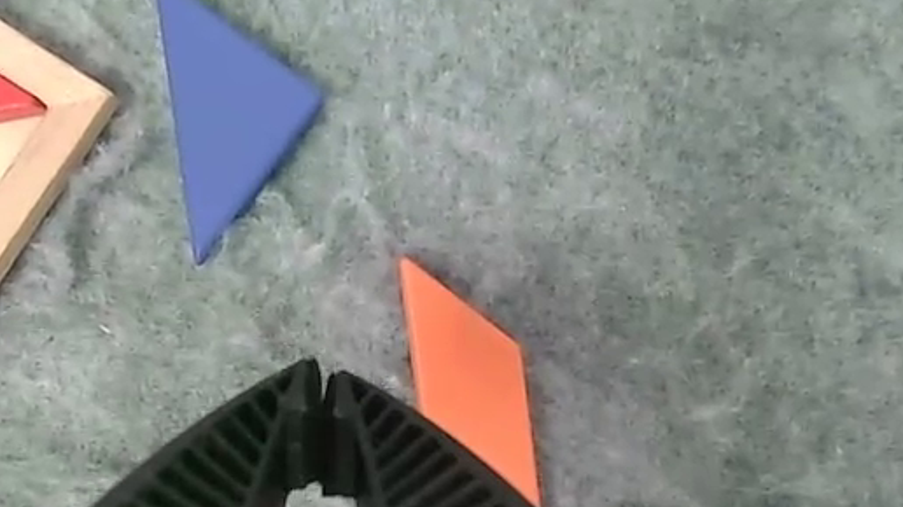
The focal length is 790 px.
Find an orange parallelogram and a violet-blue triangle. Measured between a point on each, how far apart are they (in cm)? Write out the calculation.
Orange parallelogram: pixel (471, 373), depth ~ 18.4 cm
Violet-blue triangle: pixel (230, 105), depth ~ 18.0 cm
Gap across the image ~ 8.3 cm
Depth gap = 18.4 - 18.0 = 0.4 cm
Distance = sqrt(gap across the image**2 + depth gap**2) = sqrt(8.3**2 + 0.4**2) = 8.3 cm
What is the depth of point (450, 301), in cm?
18.4
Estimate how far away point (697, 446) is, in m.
0.195
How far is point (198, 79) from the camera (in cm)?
18.0
